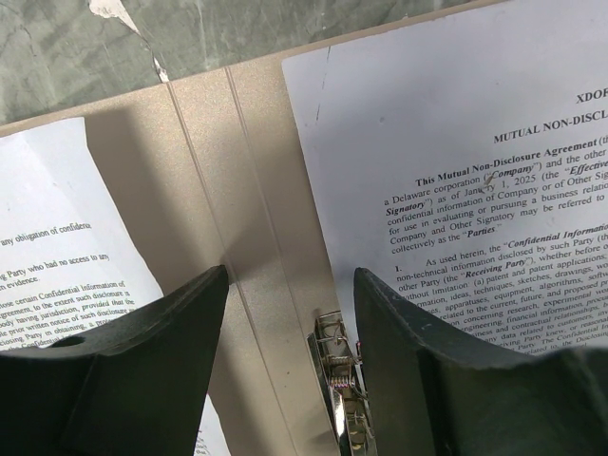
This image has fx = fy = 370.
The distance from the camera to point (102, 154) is 0.132 m.
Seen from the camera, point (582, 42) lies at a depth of 0.120 m.
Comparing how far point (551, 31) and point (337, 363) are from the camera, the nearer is point (551, 31).
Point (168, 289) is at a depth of 0.153 m.
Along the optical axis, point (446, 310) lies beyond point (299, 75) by 0.035 m.
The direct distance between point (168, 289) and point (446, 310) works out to 0.117 m.
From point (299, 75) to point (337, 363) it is 0.121 m.
